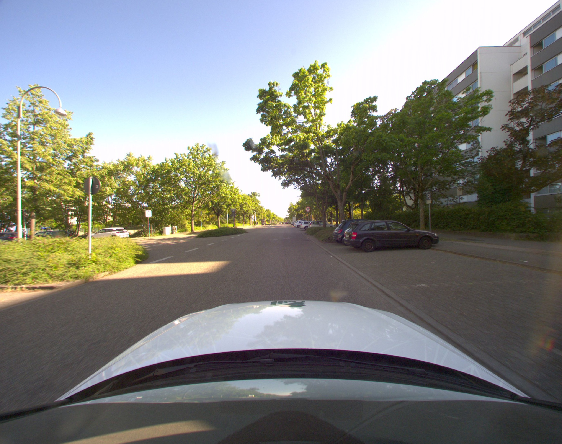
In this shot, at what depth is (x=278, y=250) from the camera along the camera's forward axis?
11.3 metres

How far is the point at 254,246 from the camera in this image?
12.9 meters

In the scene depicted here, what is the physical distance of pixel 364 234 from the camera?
9476 millimetres

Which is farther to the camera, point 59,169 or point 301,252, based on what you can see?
point 59,169

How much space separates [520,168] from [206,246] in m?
19.7

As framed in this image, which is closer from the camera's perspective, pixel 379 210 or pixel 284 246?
pixel 284 246

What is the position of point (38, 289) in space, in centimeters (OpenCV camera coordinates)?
(-592, 163, 506)

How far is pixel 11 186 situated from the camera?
42.5 feet

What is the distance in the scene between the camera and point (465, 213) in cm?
1492

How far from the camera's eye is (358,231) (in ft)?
31.3

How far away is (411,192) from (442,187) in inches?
178

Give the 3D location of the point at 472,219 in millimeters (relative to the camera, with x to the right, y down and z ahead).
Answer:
(12938, -66, 14485)

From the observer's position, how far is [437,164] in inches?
579

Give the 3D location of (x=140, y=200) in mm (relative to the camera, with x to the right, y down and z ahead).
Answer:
(-16660, -2347, 24291)

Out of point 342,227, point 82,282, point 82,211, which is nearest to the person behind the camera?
point 82,282

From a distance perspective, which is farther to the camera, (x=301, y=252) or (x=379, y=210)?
(x=379, y=210)

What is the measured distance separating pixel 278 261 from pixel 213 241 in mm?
11268

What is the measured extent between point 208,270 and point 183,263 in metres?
2.08

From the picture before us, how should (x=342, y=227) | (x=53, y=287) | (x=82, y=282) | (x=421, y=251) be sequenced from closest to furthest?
(x=53, y=287), (x=82, y=282), (x=421, y=251), (x=342, y=227)

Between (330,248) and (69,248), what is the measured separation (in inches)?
422

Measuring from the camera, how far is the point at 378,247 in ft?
31.9

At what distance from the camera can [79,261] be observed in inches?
242

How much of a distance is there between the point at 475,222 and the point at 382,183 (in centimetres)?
1480
